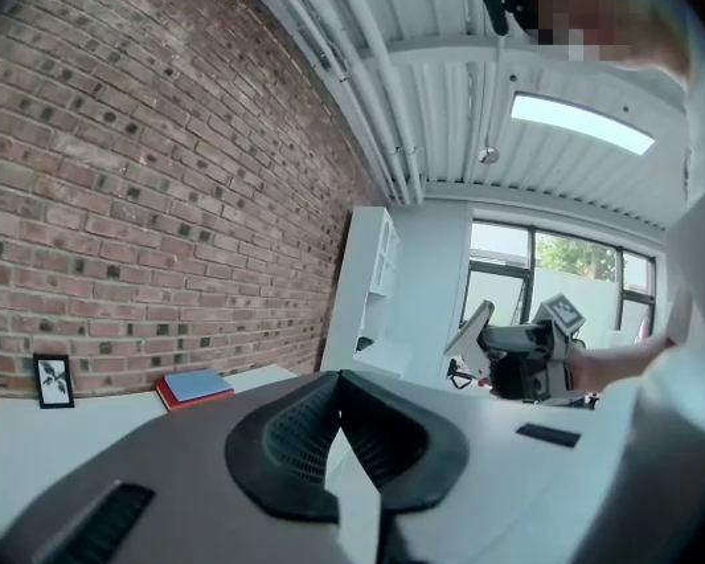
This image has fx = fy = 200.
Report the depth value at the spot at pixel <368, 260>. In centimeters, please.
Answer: 146.7 cm
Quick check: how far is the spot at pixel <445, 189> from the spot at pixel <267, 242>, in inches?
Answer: 100.7 in
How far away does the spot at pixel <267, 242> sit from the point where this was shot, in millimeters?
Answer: 909 mm
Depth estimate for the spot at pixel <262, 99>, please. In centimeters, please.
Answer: 66.0 cm
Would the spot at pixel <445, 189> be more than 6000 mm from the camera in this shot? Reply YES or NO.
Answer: NO
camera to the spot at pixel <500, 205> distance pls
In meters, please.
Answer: 2.349 m
